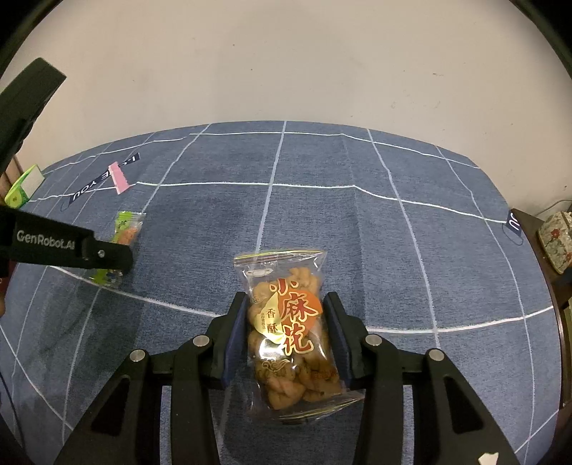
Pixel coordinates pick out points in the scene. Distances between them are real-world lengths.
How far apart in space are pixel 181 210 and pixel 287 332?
0.476 feet

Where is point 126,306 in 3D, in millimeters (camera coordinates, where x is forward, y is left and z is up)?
(122, 112, -45)

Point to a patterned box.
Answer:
(556, 240)

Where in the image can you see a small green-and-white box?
[25, 186]

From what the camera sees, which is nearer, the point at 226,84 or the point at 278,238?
the point at 278,238

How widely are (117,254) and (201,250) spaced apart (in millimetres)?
64

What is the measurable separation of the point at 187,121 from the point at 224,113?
0.237 feet

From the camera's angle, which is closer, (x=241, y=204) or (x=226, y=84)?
(x=241, y=204)

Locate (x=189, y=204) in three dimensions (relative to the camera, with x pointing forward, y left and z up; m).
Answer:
(0.186, 0.086, 0.035)

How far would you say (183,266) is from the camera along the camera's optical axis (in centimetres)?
14.5

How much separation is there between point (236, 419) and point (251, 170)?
0.688 ft

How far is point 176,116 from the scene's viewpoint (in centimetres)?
30.6

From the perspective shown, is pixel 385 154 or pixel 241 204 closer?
pixel 241 204

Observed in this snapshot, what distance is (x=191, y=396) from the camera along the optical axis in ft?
0.162

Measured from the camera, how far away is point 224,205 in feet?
0.600

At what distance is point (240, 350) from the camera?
8.9 cm

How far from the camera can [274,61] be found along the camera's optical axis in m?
0.235

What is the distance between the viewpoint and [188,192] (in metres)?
0.197

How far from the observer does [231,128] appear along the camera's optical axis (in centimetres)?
29.2
